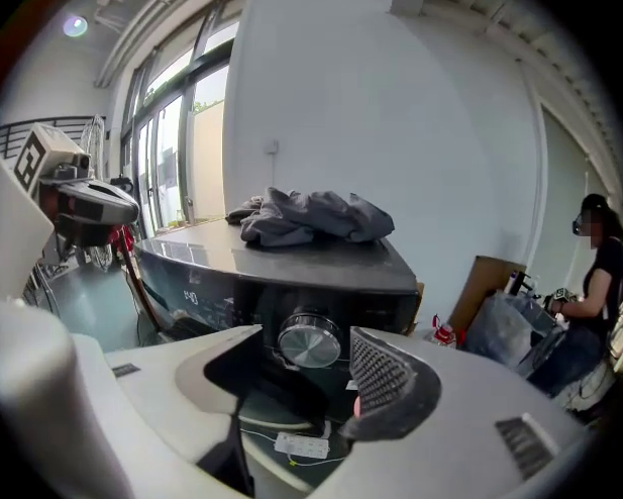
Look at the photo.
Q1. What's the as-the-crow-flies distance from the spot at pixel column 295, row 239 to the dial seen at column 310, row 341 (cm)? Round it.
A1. 16 cm.

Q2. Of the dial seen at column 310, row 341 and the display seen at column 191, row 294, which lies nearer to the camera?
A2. The dial.

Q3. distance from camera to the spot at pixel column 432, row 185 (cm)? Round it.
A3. 65 cm.

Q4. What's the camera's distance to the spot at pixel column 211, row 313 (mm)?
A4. 167 mm.

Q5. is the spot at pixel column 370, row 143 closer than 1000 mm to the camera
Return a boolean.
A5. True

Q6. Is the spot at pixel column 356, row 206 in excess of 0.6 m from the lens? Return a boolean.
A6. False

